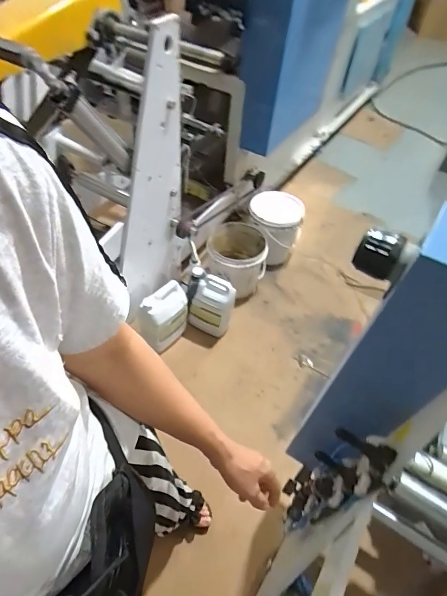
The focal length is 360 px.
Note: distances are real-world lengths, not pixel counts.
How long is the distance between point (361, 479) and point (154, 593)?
86.5 centimetres

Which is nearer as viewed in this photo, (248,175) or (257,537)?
(257,537)

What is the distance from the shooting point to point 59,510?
0.635ft

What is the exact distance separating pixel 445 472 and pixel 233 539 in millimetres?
675

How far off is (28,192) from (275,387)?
138.8 cm

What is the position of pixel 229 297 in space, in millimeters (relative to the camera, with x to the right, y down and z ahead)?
(20, 2, 1467)

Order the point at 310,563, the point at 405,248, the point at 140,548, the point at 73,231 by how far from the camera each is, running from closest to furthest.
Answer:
the point at 73,231 → the point at 140,548 → the point at 405,248 → the point at 310,563

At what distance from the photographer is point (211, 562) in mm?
1071

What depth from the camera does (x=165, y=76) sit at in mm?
1108

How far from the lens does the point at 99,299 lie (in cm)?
25.8

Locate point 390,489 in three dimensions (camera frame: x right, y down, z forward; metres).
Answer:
(0.411, 0.475, 0.884)

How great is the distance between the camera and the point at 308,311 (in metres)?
1.775

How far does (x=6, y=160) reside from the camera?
0.163 m

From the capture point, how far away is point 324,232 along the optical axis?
2020 mm

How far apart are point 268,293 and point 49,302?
164.5 centimetres

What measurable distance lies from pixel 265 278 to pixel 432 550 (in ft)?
4.144

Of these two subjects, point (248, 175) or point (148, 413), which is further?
point (248, 175)

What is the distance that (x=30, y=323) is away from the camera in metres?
0.174

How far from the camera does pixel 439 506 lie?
2.737 ft

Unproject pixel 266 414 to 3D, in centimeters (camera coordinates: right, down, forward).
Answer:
(16.3, 45.2, 138.2)

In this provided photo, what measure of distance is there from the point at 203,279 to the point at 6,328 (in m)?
1.322

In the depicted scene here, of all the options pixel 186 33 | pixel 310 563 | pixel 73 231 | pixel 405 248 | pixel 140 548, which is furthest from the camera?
pixel 186 33

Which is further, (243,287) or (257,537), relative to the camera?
(243,287)
